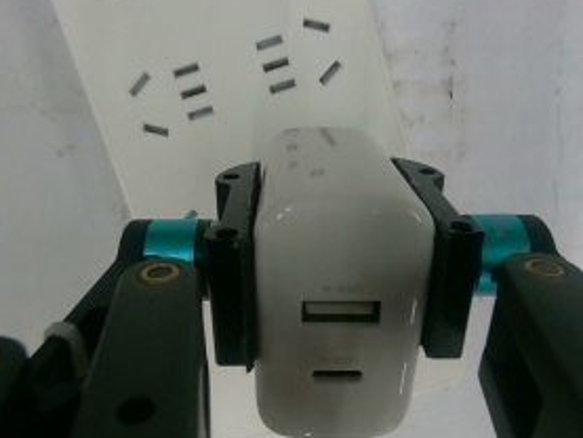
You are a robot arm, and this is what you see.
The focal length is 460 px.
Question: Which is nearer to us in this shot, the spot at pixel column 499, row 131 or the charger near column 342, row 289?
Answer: The charger near column 342, row 289.

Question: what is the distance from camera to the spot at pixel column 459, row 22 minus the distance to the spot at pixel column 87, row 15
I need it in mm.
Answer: Around 28 mm.

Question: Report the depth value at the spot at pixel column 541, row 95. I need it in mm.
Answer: Around 162 mm.

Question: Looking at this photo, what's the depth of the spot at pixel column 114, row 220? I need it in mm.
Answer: Around 169 mm.

